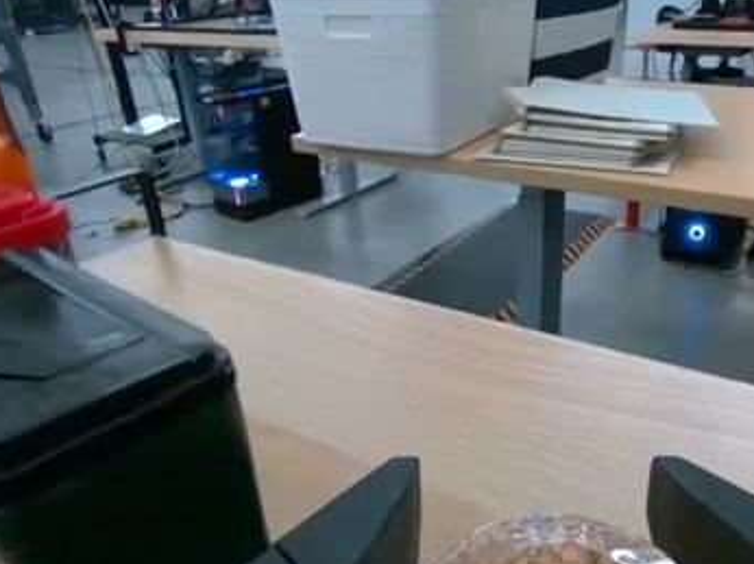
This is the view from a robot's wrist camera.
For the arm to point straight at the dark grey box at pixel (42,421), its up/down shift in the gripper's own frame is 3 centimeters up.
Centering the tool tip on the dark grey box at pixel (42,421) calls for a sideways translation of 5 centimeters left.
